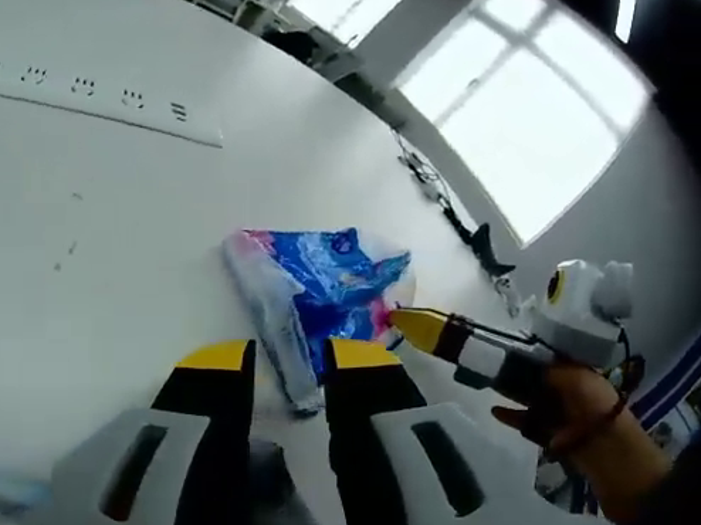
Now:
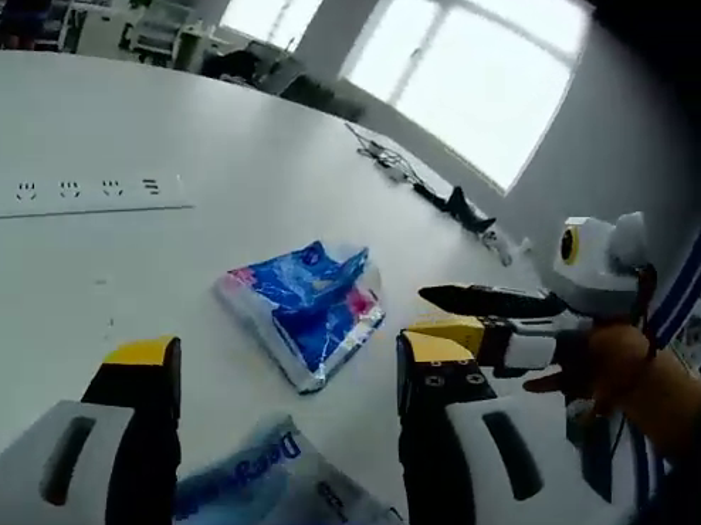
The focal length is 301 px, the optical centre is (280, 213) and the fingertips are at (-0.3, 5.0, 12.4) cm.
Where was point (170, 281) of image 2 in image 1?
[169, 222]
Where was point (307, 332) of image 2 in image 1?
[319, 335]
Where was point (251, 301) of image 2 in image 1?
[265, 276]
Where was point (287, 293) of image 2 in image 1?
[309, 277]
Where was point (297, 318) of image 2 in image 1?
[318, 313]
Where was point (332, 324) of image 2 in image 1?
[350, 332]
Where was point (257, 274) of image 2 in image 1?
[277, 244]
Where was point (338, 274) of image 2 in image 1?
[371, 273]
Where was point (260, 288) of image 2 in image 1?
[278, 263]
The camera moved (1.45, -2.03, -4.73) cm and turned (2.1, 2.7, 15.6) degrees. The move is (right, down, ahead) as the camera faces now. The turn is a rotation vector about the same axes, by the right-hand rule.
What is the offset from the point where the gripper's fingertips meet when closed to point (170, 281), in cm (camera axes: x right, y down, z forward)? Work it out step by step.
Match in image 1: (169, 222)
Lens distortion: too large to triangulate
Depth ≈ 20.1 cm
Right of the camera ≈ -7.8 cm
Down from the camera ≈ 4.9 cm
Offset = (right, down, depth) − fingertips = (-7.8, 4.9, 20.1) − (-0.3, 5.0, 12.4) = (-7.5, -0.1, 7.7) cm
Between the fingers? no
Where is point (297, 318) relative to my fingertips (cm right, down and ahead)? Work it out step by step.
Match in image 1: (318, 313)
Lens distortion: small
Corrected for the turn = (318, 313) rotated by (-2.1, -2.7, -15.6) degrees = (331, 312)
Disparity in x = 331 − 297 = 34 px
Pixels from centre = 331 − 280 = 51 px
Depth = (focal length × move right − pixels from centre × move ahead) / disparity = (301 × 1.45 − 51 × (-4.73)) / 34 = (436.45 − (-241.23)) / 34 = 677.68 / 34 = 19.9 cm
Right of the camera ≈ 1.2 cm
Down from the camera ≈ 7.3 cm
Offset = (right, down, depth) − fingertips = (1.2, 7.3, 19.9) − (-0.3, 5.0, 12.4) = (1.5, 2.3, 7.5) cm
Between the fingers? no
